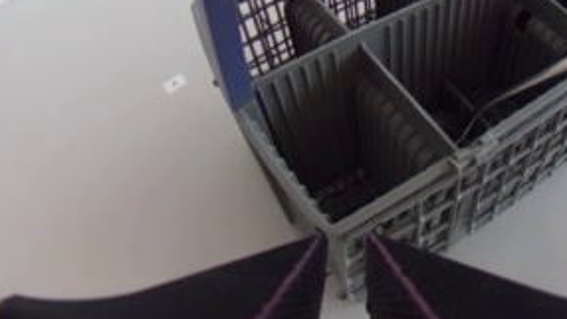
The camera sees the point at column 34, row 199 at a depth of 33 centimetres.
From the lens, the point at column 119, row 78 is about 38 centimetres away.
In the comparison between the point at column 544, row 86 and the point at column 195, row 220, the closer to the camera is the point at column 544, row 86.
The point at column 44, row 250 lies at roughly 30 centimetres from the camera.
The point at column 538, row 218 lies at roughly 24 centimetres from the camera.
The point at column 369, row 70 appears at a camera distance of 19 centimetres.
